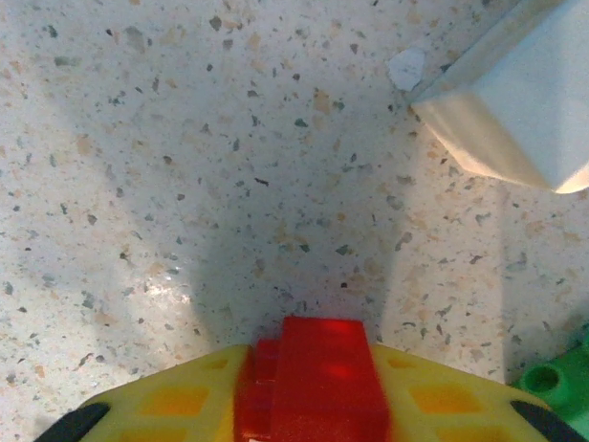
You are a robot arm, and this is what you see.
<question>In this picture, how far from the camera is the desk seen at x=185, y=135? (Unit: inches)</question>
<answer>3.2 inches</answer>
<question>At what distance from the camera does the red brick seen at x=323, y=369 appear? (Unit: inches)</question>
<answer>2.8 inches</answer>
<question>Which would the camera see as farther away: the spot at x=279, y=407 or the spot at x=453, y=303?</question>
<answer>the spot at x=453, y=303</answer>
